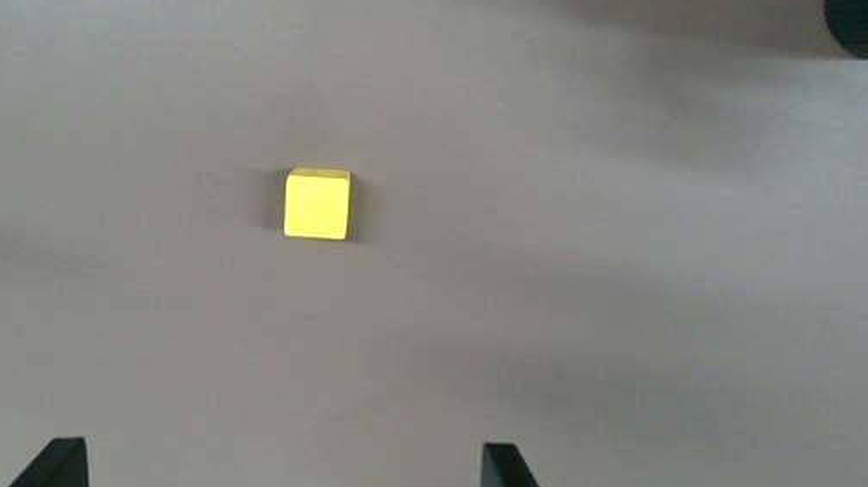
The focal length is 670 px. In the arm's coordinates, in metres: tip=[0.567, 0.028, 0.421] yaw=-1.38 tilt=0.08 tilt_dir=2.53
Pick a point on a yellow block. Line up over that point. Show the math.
Yellow block: at (317, 194)
Spot straight below the gripper: (345, 209)
Gap right in the picture ≈ -0.022 m
Gap up in the picture ≈ 0.011 m
Picture right, in the arm's axes = (cos(yaw), sin(yaw)) = (cos(-1.38), sin(-1.38)) = (0.190, -0.982)
Picture up, in the arm's axes = (-sin(yaw), cos(yaw)) = (0.982, 0.190)
Move = gap right × picture right + gap up × picture up = -0.022 × (0.190, -0.982) + 0.011 × (0.982, 0.190) = (0.007, 0.024) m
New position = tip + move = (0.567, 0.028) + (0.007, 0.024) = (0.574, 0.052) m
Distance to move = √(0.007² + 0.024²) = 0.025 m
Already lined up (within 0.02 m)? 0.025 ≥ 0.02, so no
